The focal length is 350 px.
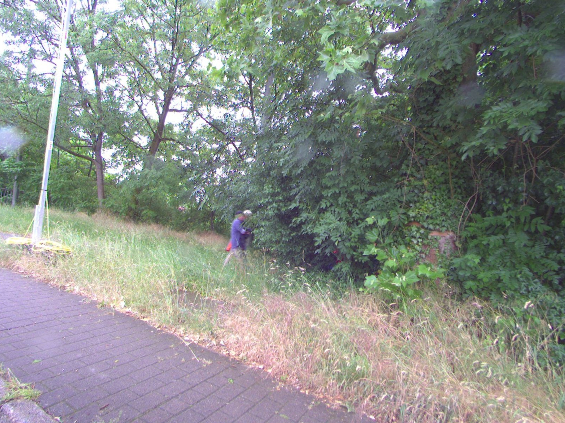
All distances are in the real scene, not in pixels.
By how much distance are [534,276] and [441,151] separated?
1598mm

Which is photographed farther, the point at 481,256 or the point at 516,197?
the point at 481,256

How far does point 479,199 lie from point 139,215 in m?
14.7

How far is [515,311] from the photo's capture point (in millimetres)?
3601

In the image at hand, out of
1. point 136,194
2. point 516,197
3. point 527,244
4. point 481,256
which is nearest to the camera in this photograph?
point 527,244

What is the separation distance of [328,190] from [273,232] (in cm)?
151

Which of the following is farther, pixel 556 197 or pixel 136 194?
pixel 136 194

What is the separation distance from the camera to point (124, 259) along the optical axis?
6.20m

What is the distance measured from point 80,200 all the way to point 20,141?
4.86 m

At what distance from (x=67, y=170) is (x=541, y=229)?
17.8 m

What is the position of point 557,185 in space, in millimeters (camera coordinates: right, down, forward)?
(2655, -239, 3531)

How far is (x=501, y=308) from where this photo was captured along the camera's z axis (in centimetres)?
371

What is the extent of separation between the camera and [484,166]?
14.0ft

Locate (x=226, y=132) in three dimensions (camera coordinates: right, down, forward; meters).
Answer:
(-0.81, -1.11, 5.05)

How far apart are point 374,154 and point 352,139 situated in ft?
2.98

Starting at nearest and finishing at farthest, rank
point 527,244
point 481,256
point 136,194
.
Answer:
point 527,244 → point 481,256 → point 136,194

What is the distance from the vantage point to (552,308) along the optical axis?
340 cm

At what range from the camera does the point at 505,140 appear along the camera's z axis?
314 centimetres

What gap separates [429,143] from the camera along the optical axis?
4394mm

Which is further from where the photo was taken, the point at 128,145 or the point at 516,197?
the point at 128,145

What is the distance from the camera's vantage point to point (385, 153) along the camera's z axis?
5687 mm

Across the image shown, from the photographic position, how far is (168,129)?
16.9m

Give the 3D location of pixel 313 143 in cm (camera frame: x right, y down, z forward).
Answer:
(38, -83, 447)
